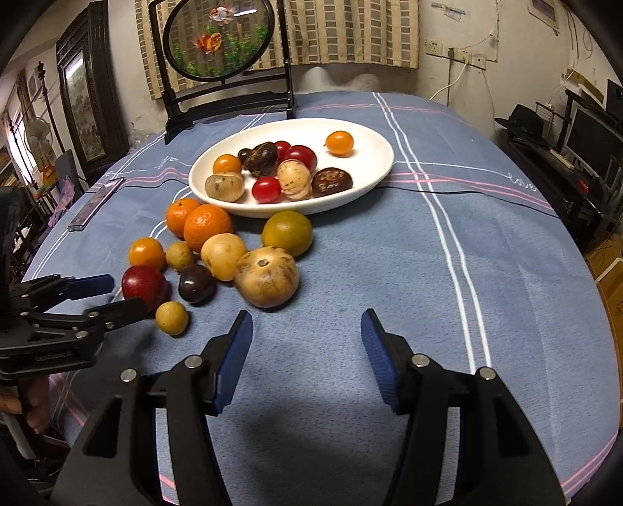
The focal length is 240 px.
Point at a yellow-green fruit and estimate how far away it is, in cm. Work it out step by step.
Location: (288, 231)
Edge pixels: (265, 223), (312, 240)
Size in pixels = √((312 - 265)² + (240 - 223)²) = 50 px
Physical size ≈ 3.9 cm
Distance from the camera = focal length × physical size / size in pixels = 240 × 3.9 / 50 = 18.7 cm
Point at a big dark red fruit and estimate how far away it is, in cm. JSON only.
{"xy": [141, 281], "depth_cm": 15.2}
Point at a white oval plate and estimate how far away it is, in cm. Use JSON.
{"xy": [370, 162], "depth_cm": 27.5}
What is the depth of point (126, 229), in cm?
25.8
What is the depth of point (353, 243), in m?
0.200
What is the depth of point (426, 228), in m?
0.203
